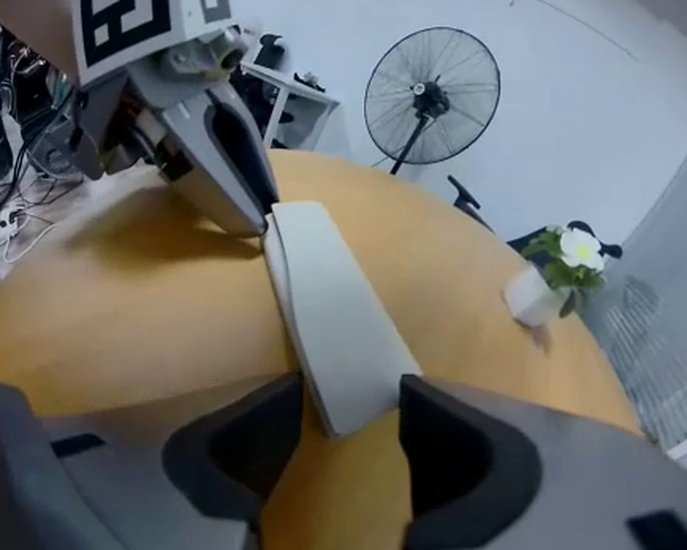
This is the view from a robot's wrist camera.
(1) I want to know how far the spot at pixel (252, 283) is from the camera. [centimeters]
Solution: 15.4
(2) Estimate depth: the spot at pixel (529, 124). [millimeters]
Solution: 1037
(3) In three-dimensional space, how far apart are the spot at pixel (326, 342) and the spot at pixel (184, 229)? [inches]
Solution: 5.3
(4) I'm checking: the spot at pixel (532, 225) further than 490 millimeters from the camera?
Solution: Yep.
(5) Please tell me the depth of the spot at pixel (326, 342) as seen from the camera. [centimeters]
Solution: 13.1
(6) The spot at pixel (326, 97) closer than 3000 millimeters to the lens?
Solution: Yep.
